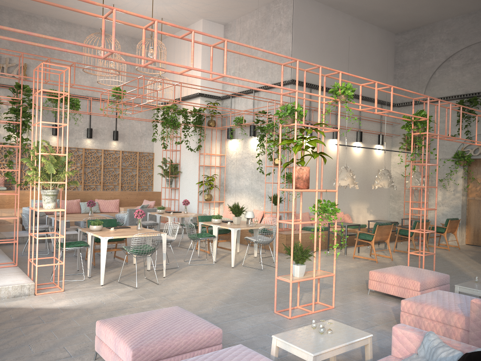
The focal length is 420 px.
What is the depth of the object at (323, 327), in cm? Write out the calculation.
Edges: (311, 323), (332, 323)
Real size ≈ 20.5 cm
Apparent size = 332 - 311 = 21 px
Distance from the camera = focal length × real size / apparent size = 420 × 20.5 / 21 = 410.0 cm
